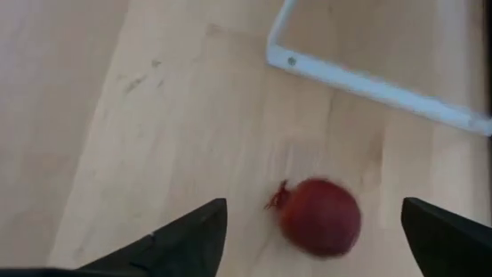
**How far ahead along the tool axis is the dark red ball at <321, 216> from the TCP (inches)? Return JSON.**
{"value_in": 1.2}

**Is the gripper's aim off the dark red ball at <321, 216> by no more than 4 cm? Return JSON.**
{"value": true}

